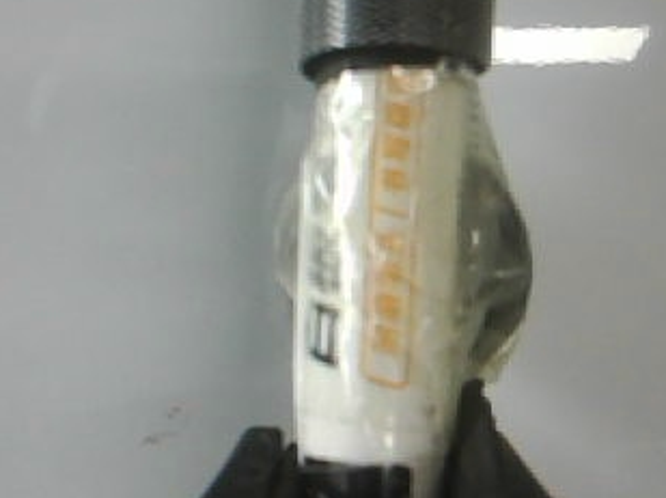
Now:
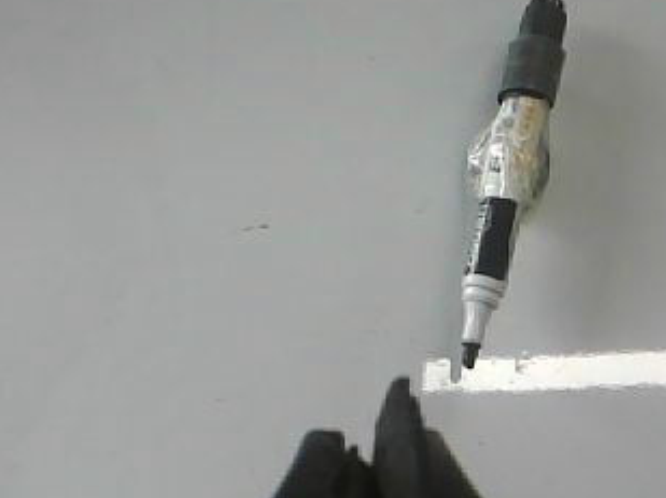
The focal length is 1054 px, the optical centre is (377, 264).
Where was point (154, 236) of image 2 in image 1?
out of view
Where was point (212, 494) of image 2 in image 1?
out of view
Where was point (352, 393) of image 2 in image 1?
out of view
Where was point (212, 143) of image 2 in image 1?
out of view
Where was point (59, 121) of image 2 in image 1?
out of view
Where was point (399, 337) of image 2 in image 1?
out of view
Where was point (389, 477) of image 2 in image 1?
on the gripper
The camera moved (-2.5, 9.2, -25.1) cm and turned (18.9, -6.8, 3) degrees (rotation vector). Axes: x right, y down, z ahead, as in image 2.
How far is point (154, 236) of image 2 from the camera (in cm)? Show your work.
Match in image 1: out of view, so can't triangulate
Estimated depth ≈ 38.0 cm
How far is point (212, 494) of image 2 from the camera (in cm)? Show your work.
Match in image 1: out of view, so can't triangulate
Estimated depth ≈ 36.2 cm
